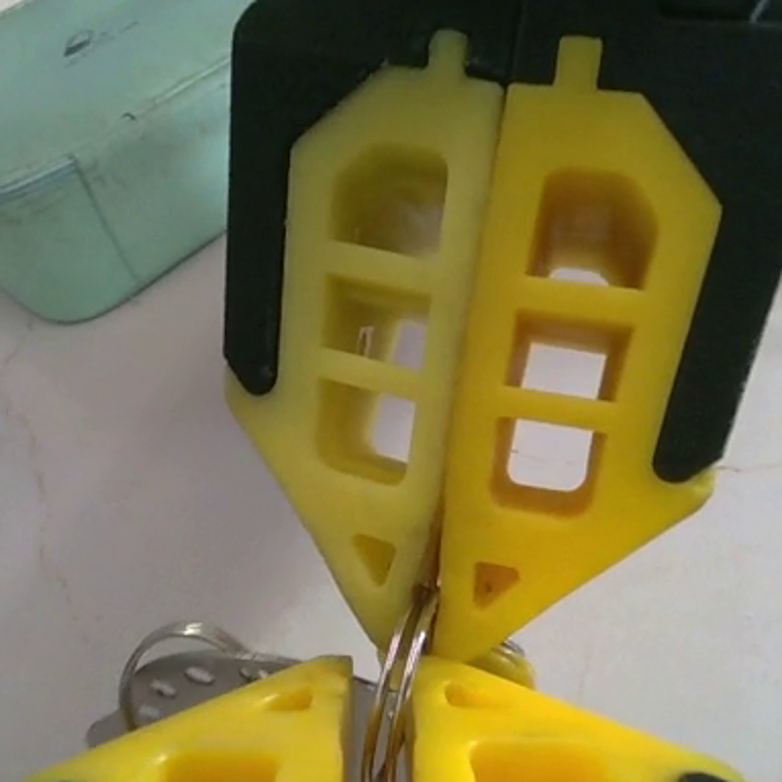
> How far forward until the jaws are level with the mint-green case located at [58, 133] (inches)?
approx. 14 in
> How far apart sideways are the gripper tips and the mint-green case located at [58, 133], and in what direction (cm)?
left: 16 cm
